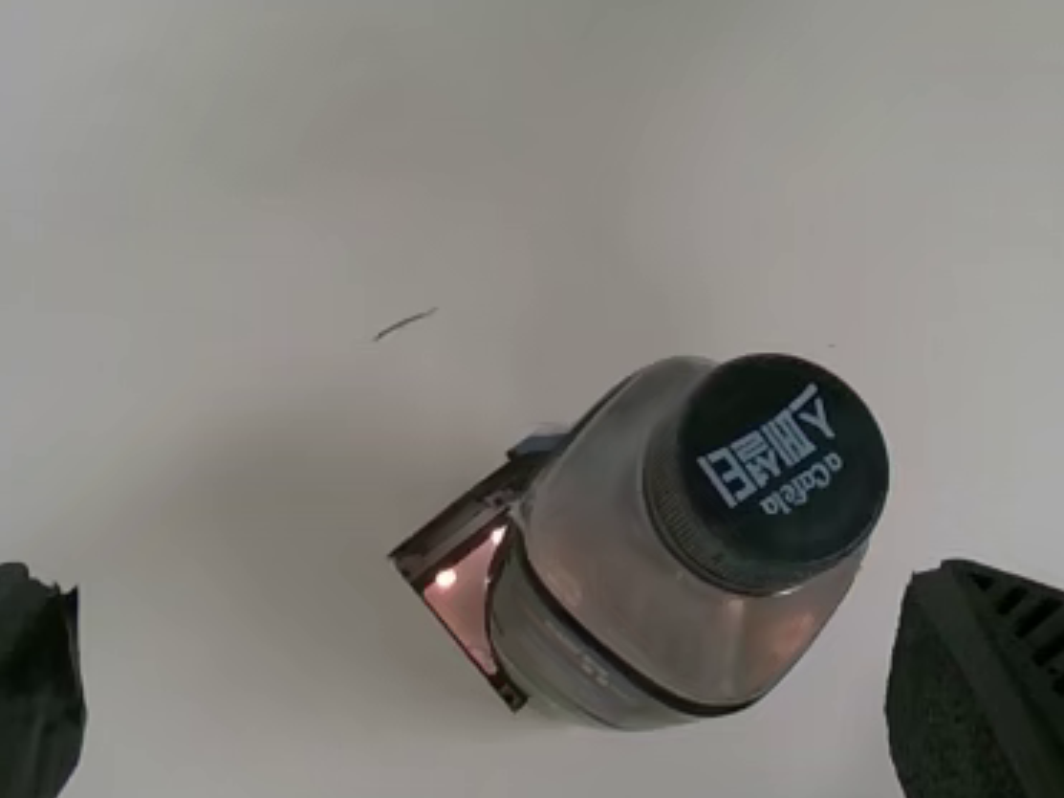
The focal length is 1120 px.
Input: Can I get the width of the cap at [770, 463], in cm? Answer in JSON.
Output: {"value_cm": 4.1}
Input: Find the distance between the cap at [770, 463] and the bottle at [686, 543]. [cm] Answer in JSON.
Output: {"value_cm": 1.9}
